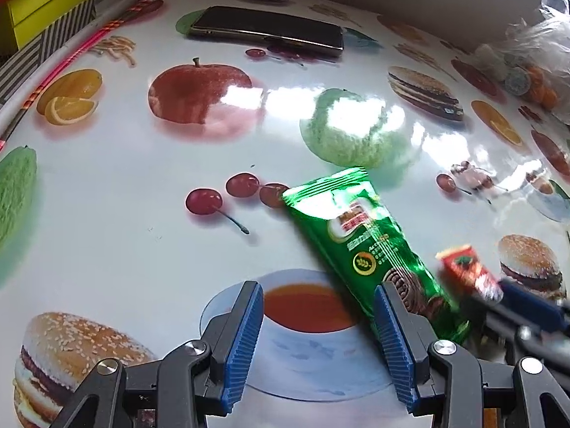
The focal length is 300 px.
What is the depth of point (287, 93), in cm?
23.1
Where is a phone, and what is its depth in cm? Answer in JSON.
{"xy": [268, 29], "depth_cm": 27.4}
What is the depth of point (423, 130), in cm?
25.2
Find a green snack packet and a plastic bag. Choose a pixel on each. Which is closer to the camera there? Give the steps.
Green snack packet: at (367, 249), depth ≈ 15.6 cm
Plastic bag: at (545, 64), depth ≈ 33.8 cm
Comparison: 15.6 < 33.8
Answer: green snack packet
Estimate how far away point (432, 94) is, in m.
0.297
